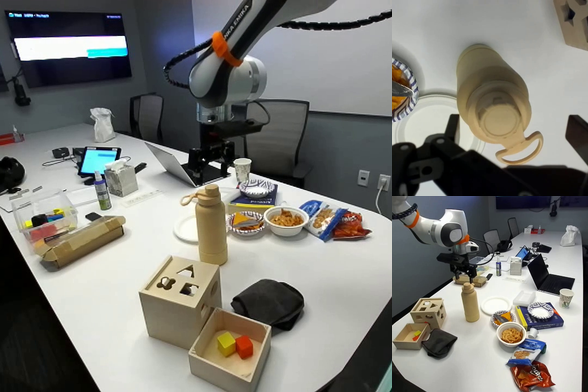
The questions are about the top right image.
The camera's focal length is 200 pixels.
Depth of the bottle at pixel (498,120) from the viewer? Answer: 18.7 cm.
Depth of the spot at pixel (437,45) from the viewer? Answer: 39.2 cm.
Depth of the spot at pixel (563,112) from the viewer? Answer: 50.2 cm.
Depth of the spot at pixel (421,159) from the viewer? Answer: 10.8 cm.
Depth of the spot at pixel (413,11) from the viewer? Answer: 36.2 cm.
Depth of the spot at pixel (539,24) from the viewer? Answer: 40.7 cm.
